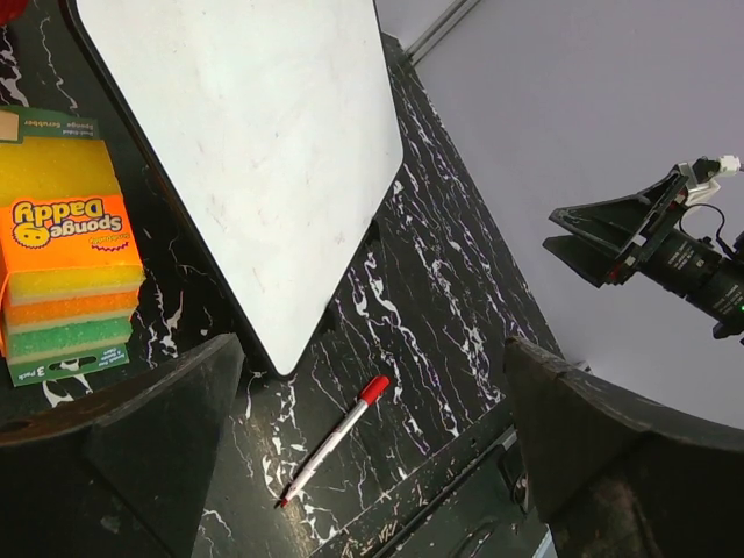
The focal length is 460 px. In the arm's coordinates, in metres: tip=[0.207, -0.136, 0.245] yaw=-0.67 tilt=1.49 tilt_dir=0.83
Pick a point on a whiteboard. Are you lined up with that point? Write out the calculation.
Whiteboard: at (259, 99)
Spot straight below the gripper: (136, 463)
Gap right in the picture ≈ -0.021 m (as if seen from straight overhead; perspective puts the point's pixel right of the landing spot)
Gap up in the picture ≈ 0.230 m
Picture right, in the arm's axes = (cos(yaw), sin(yaw)) = (cos(-0.67), sin(-0.67)) = (0.784, -0.621)
Picture up, in the arm's axes = (-sin(yaw), cos(yaw)) = (0.621, 0.784)
Move = gap right · picture right + gap up · picture up = -0.021 · (0.784, -0.621) + 0.230 · (0.621, 0.784) = (0.126, 0.193) m
New position = tip + move = (0.207, -0.136) + (0.126, 0.193) = (0.333, 0.057) m
Length of the move = √(0.126² + 0.193²) = 0.230 m
Lined up (within 0.02 m)? 0.230 ≥ 0.02, so no
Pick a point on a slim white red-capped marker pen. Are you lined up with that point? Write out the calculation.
Slim white red-capped marker pen: at (373, 390)
Spot straight below the gripper: (136, 463)
Gap right in the picture ≈ 0.201 m
Gap up in the picture ≈ 0.101 m
Picture right, in the arm's axes = (cos(yaw), sin(yaw)) = (cos(-0.67), sin(-0.67)) = (0.784, -0.621)
Picture up, in the arm's axes = (-sin(yaw), cos(yaw)) = (0.621, 0.784)
Move = gap right · picture right + gap up · picture up = 0.201 · (0.784, -0.621) + 0.101 · (0.621, 0.784) = (0.220, -0.046) m
New position = tip + move = (0.207, -0.136) + (0.220, -0.046) = (0.427, -0.182) m
Length of the move = √(0.220² + (-0.046)²) = 0.225 m
Lined up (within 0.02 m)? 0.225 ≥ 0.02, so no
